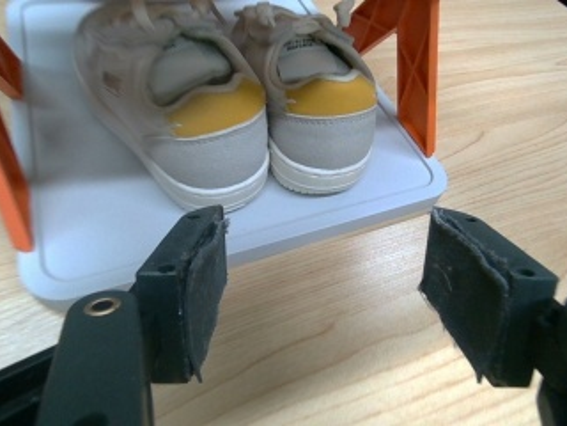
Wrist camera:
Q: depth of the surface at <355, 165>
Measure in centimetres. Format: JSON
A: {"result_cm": 20.7}
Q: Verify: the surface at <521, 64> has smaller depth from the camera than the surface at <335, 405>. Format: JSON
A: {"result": false}
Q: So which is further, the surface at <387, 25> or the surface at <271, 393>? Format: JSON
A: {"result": "surface at <387, 25>"}
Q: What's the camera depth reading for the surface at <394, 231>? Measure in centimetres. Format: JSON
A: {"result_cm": 22.9}
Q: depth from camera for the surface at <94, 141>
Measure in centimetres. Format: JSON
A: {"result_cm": 22.6}
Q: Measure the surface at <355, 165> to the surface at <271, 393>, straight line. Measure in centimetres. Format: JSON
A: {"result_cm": 12.0}
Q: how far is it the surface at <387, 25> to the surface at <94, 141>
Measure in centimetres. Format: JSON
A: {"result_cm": 20.0}
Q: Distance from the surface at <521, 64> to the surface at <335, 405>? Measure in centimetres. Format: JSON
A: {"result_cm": 36.7}
